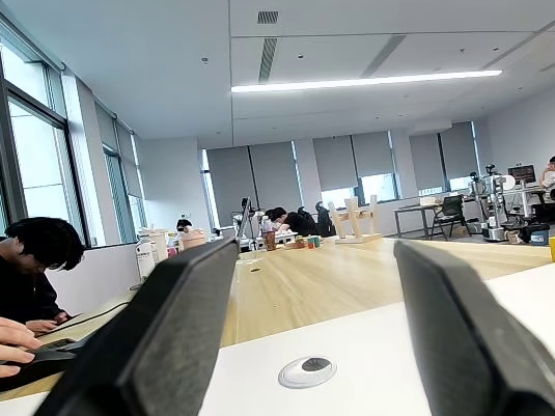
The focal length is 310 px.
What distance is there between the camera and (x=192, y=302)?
0.232 feet

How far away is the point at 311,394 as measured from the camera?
24.0cm

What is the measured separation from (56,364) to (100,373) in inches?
18.43

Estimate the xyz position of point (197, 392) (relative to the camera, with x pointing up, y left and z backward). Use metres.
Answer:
(-0.042, 0.018, -0.072)

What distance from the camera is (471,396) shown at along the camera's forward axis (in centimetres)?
5.0

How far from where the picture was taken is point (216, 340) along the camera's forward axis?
0.083 m

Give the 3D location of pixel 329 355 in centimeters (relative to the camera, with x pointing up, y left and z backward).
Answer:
(-14.1, -5.0, -29.3)

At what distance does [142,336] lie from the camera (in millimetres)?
59

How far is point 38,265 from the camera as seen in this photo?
997 millimetres

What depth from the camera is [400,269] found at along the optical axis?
82mm

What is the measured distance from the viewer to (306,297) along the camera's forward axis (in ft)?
2.297

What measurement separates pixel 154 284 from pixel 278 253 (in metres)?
1.324

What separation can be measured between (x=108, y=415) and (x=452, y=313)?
0.063 metres

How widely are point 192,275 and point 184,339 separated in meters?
0.013

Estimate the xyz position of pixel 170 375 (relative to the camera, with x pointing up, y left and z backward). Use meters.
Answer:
(-0.033, 0.021, -0.063)

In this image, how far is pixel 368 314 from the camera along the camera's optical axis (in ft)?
1.211

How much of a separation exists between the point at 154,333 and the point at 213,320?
23mm
